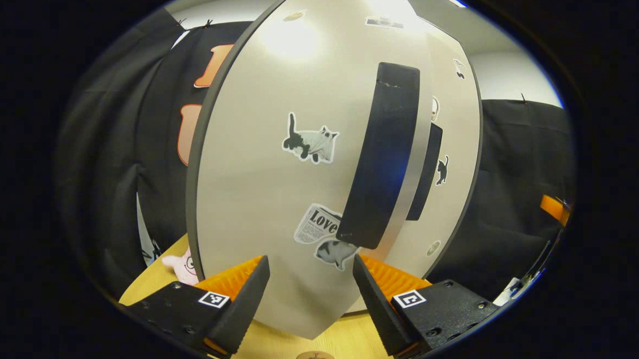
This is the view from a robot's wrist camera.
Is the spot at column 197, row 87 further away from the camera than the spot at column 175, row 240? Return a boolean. False
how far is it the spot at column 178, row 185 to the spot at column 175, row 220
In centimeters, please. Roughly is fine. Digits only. 21
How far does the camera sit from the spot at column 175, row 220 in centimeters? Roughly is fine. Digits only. 61
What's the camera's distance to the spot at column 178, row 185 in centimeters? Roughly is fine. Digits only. 59
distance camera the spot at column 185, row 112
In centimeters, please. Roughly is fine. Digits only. 53
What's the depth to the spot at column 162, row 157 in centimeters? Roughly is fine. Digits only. 55
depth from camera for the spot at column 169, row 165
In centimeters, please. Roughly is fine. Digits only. 56
